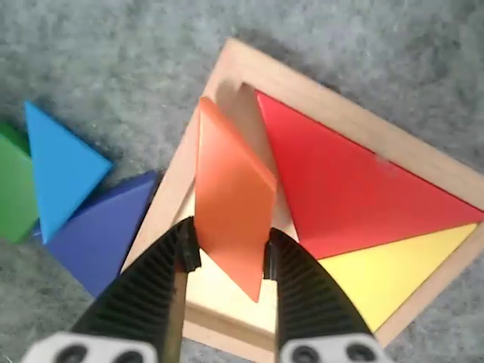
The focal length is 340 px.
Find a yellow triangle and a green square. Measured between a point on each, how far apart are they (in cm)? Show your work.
Yellow triangle: at (393, 265), depth ≈ 14.4 cm
Green square: at (15, 197), depth ≈ 12.9 cm
Offset across the image ≈ 15.1 cm
Depth offset = 14.4 - 12.9 = 1.5 cm
Straight-line distance = √(offset across the image² + depth offset²) = √(15.1² + 1.5²) = 15.2 cm
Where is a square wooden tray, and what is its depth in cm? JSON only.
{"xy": [333, 106], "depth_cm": 11.4}
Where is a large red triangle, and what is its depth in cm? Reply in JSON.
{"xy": [348, 190], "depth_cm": 12.8}
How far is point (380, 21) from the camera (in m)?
0.109
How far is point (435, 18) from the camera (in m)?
0.109
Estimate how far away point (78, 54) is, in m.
0.117
